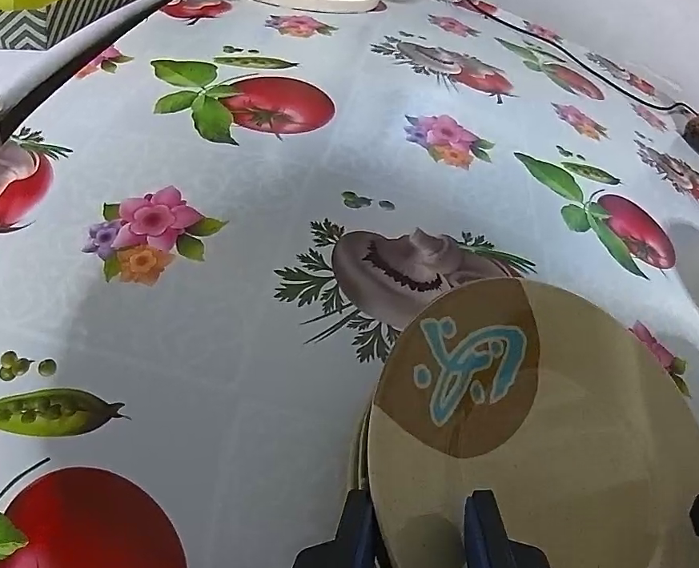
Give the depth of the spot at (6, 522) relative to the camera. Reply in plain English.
The camera's distance to the spot at (6, 522) comes out to 11.7 cm.
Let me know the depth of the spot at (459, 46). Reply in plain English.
Along the camera's viewing axis, the spot at (459, 46) is 41.6 cm out.
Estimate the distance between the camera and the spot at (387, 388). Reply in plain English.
Measured from the camera, the spot at (387, 388) is 12.6 cm away.
